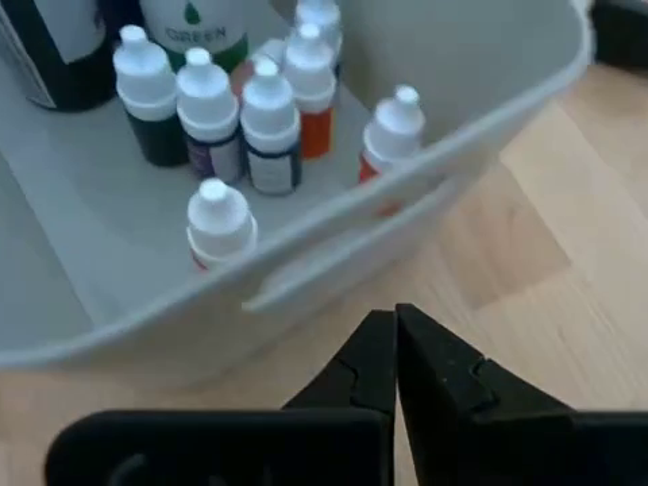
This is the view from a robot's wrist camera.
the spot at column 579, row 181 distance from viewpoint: 18.5 centimetres
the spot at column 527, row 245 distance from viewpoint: 16.9 centimetres
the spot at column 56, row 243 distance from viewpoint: 15.6 centimetres
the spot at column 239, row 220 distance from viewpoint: 11.8 centimetres
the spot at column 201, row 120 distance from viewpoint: 14.4 centimetres
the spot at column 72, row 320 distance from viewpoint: 13.3 centimetres
